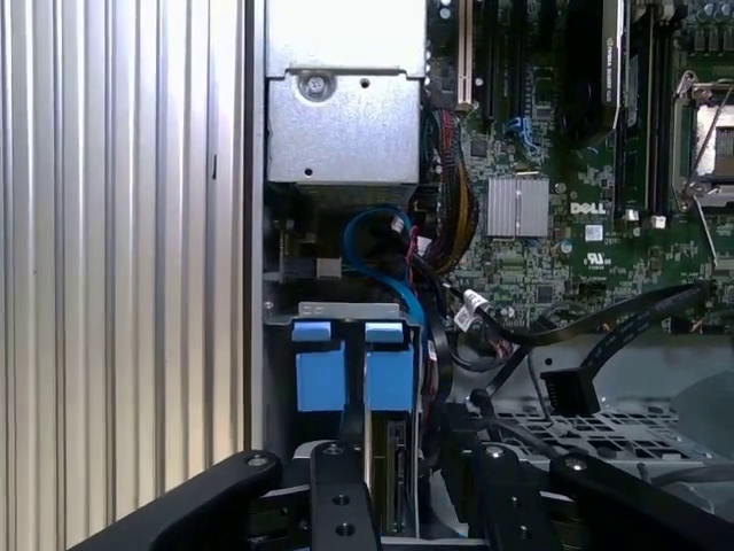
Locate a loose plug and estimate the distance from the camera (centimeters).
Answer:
(570, 392), 13.9 centimeters

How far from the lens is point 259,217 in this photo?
7.18 inches

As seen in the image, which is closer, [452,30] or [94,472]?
[452,30]

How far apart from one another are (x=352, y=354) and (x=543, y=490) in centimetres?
11.2

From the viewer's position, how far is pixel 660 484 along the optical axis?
0.750 ft

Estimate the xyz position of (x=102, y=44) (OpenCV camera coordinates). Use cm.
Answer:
(-20.5, -18.3, 34.7)

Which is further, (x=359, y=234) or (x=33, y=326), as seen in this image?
(x=33, y=326)

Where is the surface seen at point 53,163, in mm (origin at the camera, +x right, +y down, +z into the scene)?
(-244, -91, 348)

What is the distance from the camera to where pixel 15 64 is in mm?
347

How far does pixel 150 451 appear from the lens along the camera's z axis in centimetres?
35.6

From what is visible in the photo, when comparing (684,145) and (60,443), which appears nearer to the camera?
(684,145)

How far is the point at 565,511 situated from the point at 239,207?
311 millimetres

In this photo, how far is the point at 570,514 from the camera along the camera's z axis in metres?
0.10

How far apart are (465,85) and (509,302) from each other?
0.16 m

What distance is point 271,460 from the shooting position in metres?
0.10

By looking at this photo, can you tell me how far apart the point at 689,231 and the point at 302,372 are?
30.7cm

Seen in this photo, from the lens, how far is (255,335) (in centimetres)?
18.5

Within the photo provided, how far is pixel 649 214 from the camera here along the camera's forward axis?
317 millimetres
